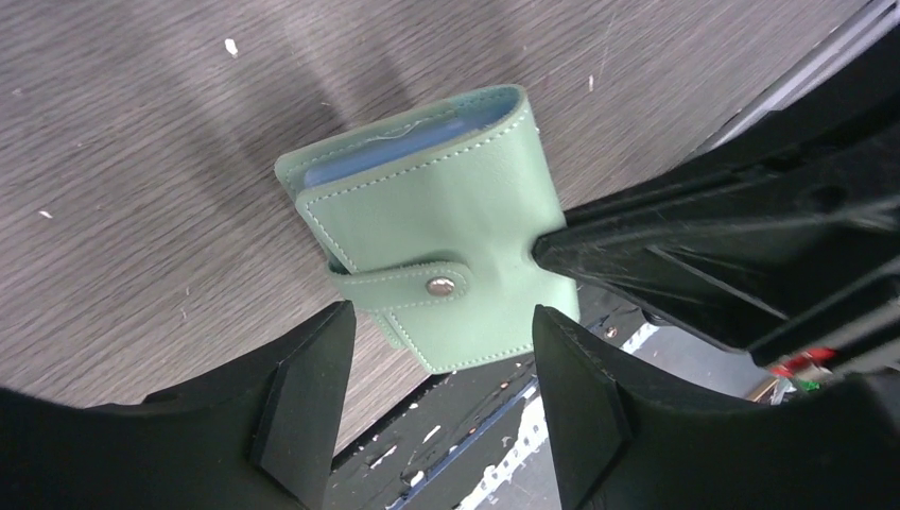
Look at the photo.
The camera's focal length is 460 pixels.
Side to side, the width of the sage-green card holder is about 85 mm.
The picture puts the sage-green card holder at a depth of 135 mm.
